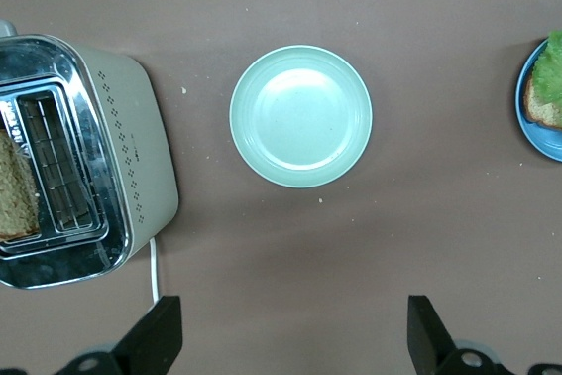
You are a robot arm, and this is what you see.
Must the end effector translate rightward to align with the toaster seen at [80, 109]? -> no
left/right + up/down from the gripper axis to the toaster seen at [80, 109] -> left by 8.7 in; up by 3.6 in
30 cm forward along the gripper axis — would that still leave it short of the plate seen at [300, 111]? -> yes
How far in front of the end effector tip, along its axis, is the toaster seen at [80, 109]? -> around 8.3 in
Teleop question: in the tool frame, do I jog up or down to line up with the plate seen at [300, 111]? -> up
